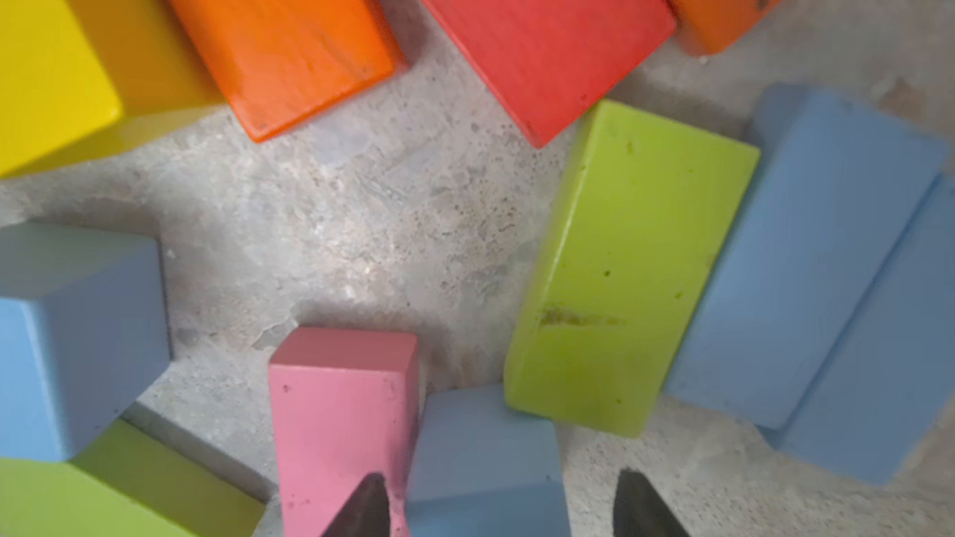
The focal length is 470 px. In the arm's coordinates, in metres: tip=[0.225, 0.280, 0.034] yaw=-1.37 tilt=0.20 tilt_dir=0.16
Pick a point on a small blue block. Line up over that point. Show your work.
Small blue block: at (489, 535)
Spot straight below the gripper: (506, 488)
Error right in the image: about -0.003 m
Error up in the image: about -0.001 m
Image right, in the arm's axes = (cos(yaw), sin(yaw)) = (cos(-1.37), sin(-1.37)) = (0.199, -0.980)
Image up, in the arm's axes = (-sin(yaw), cos(yaw)) = (0.980, 0.199)
Move = error right * image right + error up * image up = -0.003 * (0.199, -0.980) + (-0.001) * (0.980, 0.199) = (-0.002, 0.003) m
Goal = tip + move = (0.225, 0.280) + (-0.002, 0.003) = (0.223, 0.283) m
Length of the move = sqrt((-0.002)^2 + 0.003^2) = 0.004 m
Lined up before moving (within 0.02 m)? 0.004 < 0.02, so yes
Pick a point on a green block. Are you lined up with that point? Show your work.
Green block: at (627, 261)
Spot straight below the gripper: (506, 488)
Error right in the image: about 0.023 m
Error up in the image: about 0.044 m
Image right, in the arm's axes = (cos(yaw), sin(yaw)) = (cos(-1.37), sin(-1.37)) = (0.199, -0.980)
Image up, in the arm's axes = (-sin(yaw), cos(yaw)) = (0.980, 0.199)
Move = error right * image right + error up * image up = 0.023 * (0.199, -0.980) + 0.044 * (0.980, 0.199) = (0.048, -0.014) m
Goal = tip + move = (0.225, 0.280) + (0.048, -0.014) = (0.273, 0.266) m
Length of the move = sqrt(0.048^2 + (-0.014)^2) = 0.050 m
Lined up (within 0.02 m)? 0.050 >= 0.02, so no
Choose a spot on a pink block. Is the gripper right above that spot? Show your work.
Pink block: at (337, 419)
Spot straight below the gripper: (506, 488)
Error right in the image: about -0.035 m
Error up in the image: about 0.011 m
Image right, in the arm's axes = (cos(yaw), sin(yaw)) = (cos(-1.37), sin(-1.37)) = (0.199, -0.980)
Image up, in the arm's axes = (-sin(yaw), cos(yaw)) = (0.980, 0.199)
Move = error right * image right + error up * image up = -0.035 * (0.199, -0.980) + 0.011 * (0.980, 0.199) = (0.004, 0.036) m
Goal = tip + move = (0.225, 0.280) + (0.004, 0.036) = (0.229, 0.316) m
Length of the move = sqrt(0.004^2 + 0.036^2) = 0.036 m
Lined up (within 0.02 m)? 0.036 >= 0.02, so no
